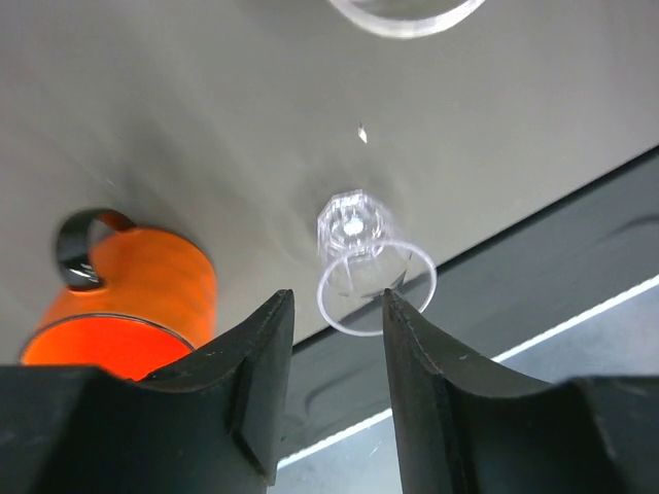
Distance, pixel x=161, y=102 to pixel x=210, y=254 (millimetres)? -> 99mm
Pixel x=604, y=315 and pixel x=129, y=140: which one is nearer to the camera? -> pixel x=129, y=140
Which one is closer up, pixel x=161, y=102 or pixel x=210, y=254? -> pixel x=161, y=102
Depth of pixel x=122, y=359 from the viewer (millimetres)? -> 189mm
